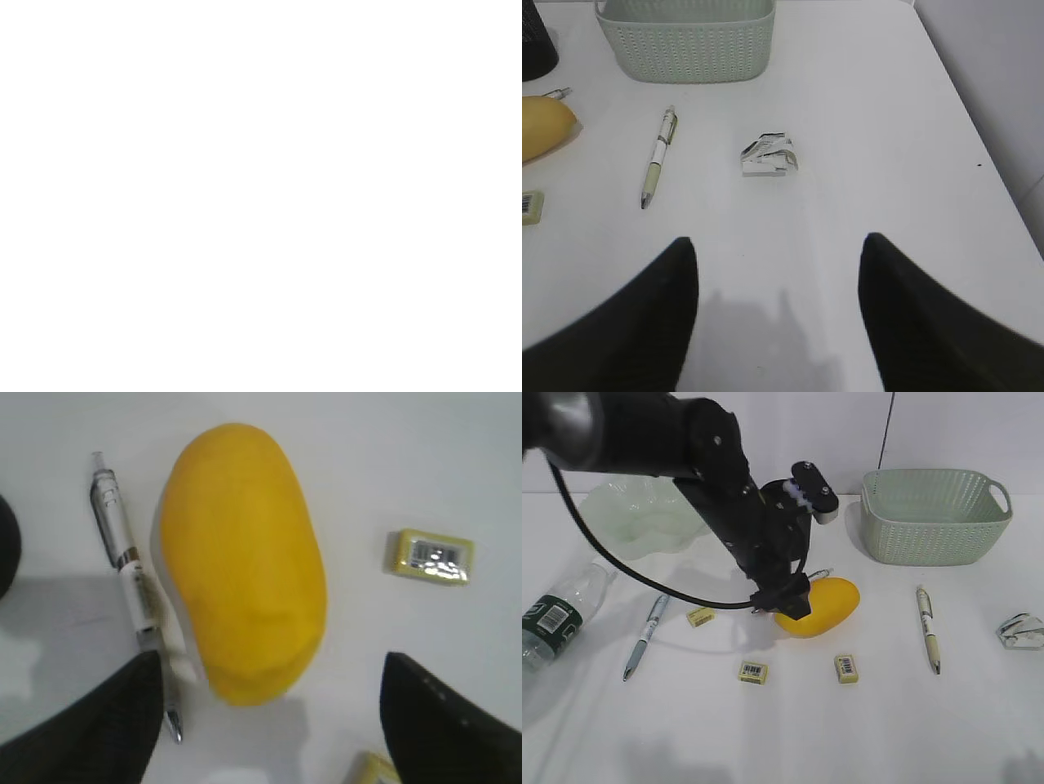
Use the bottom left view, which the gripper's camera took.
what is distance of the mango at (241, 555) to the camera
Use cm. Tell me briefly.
I'd estimate 15.3 centimetres.

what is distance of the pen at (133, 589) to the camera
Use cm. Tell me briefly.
I'd estimate 19.2 centimetres.

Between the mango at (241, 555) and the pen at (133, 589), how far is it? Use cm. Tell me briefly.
It comes to 6.7 centimetres.

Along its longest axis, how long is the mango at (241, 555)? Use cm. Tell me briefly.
Looks like 11.7 centimetres.

